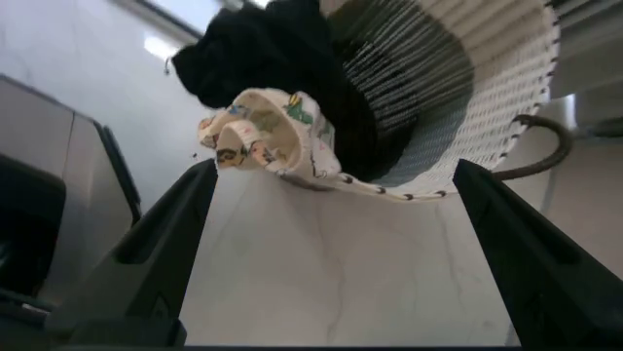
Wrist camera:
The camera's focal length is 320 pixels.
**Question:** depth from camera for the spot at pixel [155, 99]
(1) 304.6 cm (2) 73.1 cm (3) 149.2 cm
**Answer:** (2)

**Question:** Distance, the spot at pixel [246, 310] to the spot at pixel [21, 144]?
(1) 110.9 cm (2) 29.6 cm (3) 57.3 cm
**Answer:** (3)

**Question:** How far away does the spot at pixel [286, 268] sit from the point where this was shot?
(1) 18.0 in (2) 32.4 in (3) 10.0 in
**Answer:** (2)

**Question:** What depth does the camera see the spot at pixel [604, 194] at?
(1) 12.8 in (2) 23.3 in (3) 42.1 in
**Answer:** (3)

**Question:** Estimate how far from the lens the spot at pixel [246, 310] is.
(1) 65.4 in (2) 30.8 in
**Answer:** (2)

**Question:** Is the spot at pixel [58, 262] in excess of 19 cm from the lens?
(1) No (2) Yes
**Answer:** (2)

